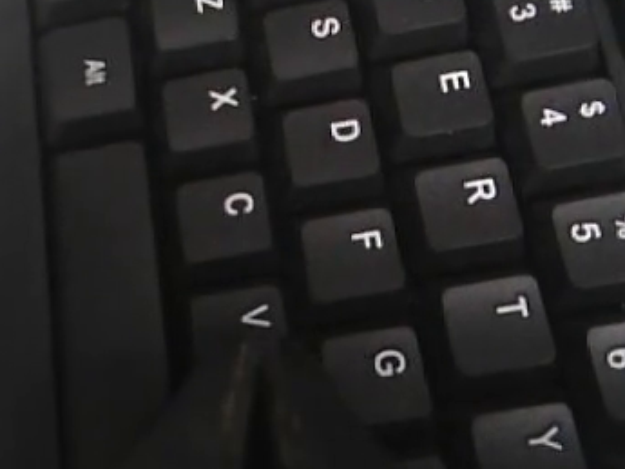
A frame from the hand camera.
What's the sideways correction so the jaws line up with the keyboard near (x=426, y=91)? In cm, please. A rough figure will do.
Right: 3 cm.

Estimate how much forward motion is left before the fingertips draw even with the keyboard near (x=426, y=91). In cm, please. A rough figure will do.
4 cm.

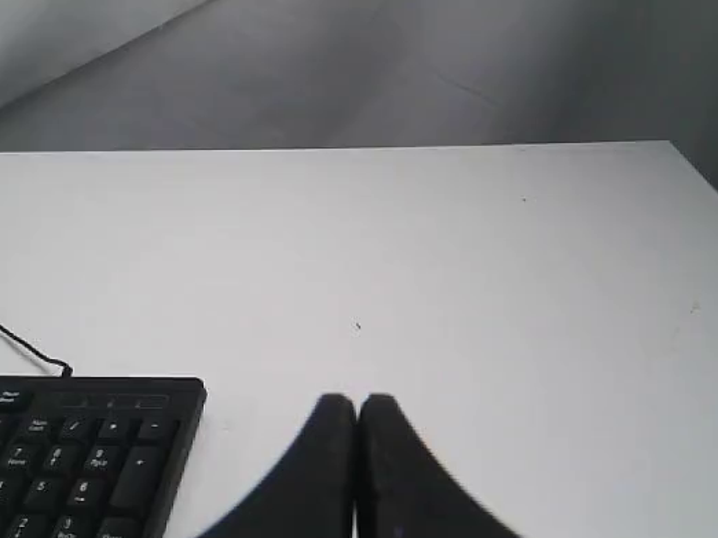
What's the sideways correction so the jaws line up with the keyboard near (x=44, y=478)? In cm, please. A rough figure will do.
Left: 14 cm.

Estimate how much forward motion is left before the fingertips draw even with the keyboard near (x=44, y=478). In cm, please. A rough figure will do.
16 cm.

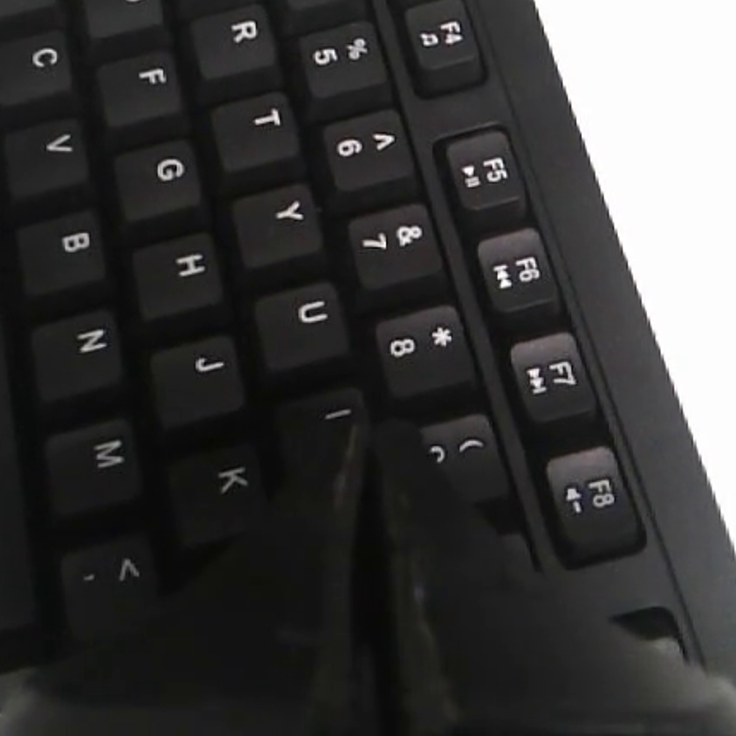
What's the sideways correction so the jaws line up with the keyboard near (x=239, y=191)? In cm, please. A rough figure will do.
Left: 2 cm.

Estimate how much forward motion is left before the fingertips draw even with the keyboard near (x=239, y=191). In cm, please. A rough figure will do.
5 cm.

